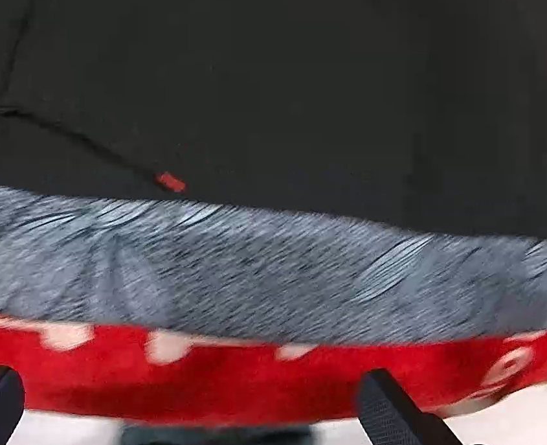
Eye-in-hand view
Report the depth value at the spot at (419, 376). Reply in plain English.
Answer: Depth: 0.166m.
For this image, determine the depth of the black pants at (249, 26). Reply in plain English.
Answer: Around 0.116m.
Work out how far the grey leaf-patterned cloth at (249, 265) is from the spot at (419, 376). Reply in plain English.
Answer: About 0.108m apart.
